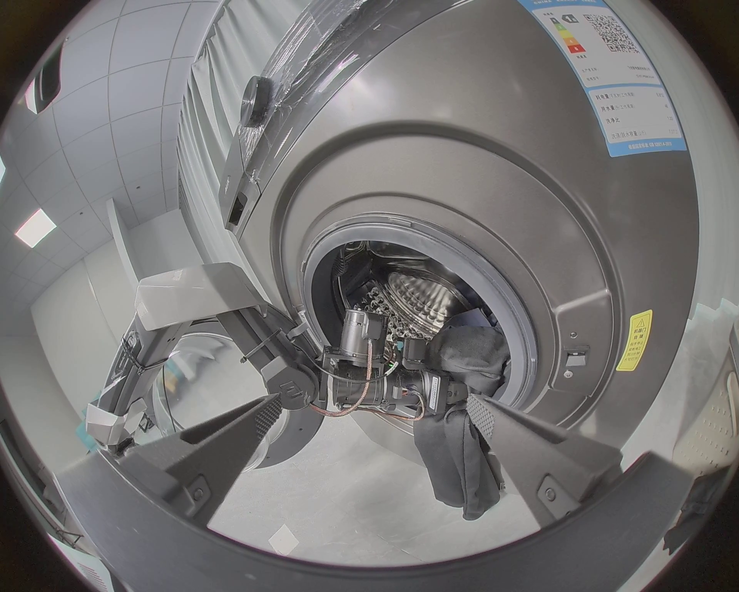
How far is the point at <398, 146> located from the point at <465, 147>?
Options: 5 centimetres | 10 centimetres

5 centimetres

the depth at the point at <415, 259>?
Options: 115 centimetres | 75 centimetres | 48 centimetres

48 centimetres

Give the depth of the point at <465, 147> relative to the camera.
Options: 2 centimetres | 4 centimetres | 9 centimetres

9 centimetres

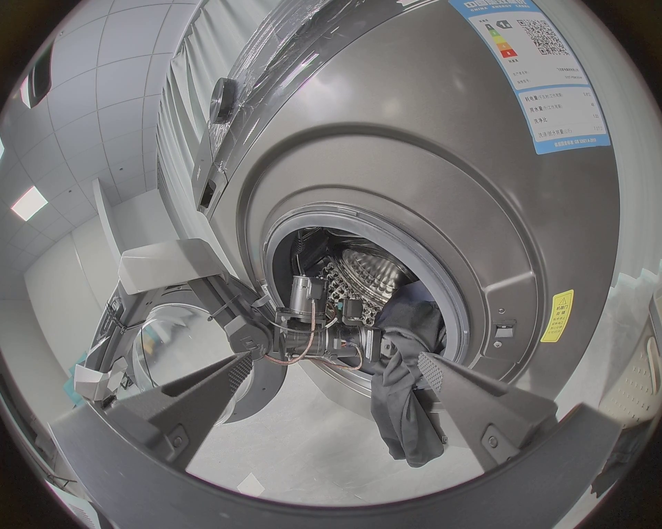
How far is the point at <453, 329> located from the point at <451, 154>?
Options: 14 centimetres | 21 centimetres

14 centimetres

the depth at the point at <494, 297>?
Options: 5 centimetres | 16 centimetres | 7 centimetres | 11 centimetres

11 centimetres

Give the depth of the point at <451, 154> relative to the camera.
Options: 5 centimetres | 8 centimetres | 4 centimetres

8 centimetres

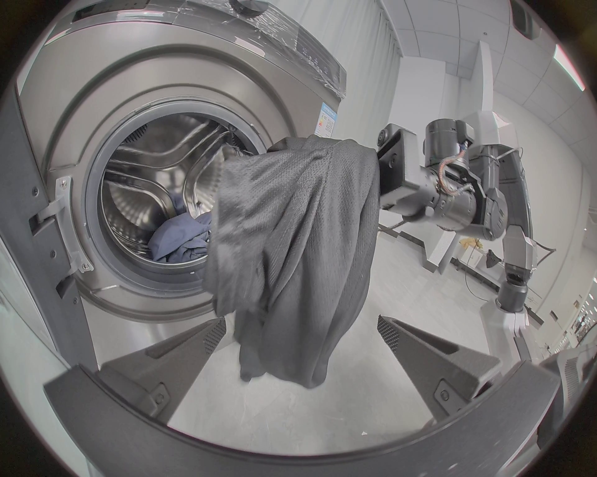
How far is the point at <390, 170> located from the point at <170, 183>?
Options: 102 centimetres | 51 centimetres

51 centimetres

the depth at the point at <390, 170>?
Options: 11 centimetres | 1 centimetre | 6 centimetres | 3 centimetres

11 centimetres

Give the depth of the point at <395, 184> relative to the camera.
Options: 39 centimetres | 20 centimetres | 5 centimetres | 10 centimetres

10 centimetres

